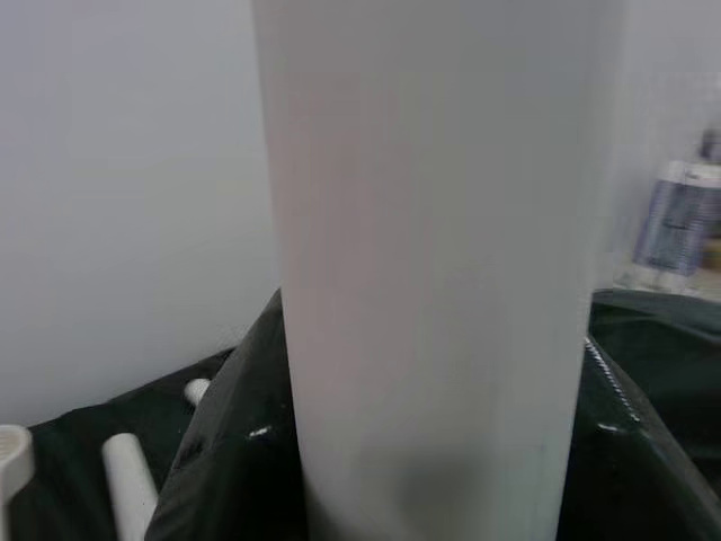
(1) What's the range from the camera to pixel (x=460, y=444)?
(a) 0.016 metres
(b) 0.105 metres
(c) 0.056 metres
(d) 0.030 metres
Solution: c
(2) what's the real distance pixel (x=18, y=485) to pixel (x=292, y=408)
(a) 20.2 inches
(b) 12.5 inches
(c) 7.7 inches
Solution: a
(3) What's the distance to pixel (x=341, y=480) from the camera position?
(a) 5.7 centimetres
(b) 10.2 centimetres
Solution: a
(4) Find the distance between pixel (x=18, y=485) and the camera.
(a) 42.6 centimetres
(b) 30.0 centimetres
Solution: a
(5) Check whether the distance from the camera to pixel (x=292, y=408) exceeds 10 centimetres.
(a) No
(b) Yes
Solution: a
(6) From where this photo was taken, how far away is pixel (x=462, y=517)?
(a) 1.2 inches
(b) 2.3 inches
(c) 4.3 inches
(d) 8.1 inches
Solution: b
